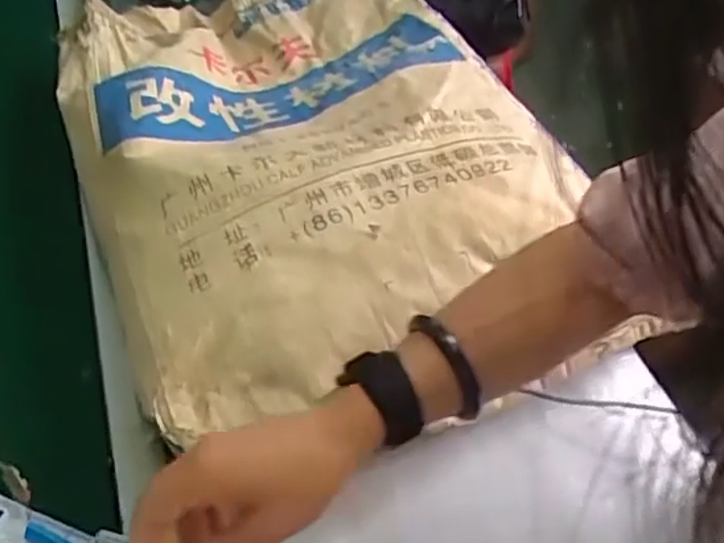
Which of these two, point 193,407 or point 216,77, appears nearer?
point 193,407

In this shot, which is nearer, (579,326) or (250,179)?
(579,326)

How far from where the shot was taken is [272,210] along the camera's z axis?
627mm

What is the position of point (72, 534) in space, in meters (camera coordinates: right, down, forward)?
(-0.221, 0.200, 0.588)

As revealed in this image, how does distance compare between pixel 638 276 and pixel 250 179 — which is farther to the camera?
pixel 250 179

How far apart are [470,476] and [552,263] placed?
21.6 centimetres

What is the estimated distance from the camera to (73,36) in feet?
3.086

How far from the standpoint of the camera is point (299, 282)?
1.885 ft

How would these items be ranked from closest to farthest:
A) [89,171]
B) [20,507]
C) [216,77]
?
1. [20,507]
2. [89,171]
3. [216,77]

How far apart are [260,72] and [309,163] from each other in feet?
1.050

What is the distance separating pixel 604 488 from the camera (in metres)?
0.587

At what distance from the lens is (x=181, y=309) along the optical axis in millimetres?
600

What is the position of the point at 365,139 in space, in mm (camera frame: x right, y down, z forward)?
(3, -122, 686)

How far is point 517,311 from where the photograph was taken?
0.449 metres

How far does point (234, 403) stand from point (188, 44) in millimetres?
521

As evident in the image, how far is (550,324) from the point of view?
452 millimetres

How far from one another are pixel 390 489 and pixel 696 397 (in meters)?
0.252

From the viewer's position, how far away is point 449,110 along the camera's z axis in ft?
2.391

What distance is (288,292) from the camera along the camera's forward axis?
57.3cm

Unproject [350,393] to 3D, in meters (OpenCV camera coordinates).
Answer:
(-0.006, 0.068, 0.425)

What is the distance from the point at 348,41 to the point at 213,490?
2.202 feet

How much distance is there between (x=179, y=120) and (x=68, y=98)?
16.3cm

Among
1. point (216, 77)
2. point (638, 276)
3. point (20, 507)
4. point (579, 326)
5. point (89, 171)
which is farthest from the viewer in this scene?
point (216, 77)
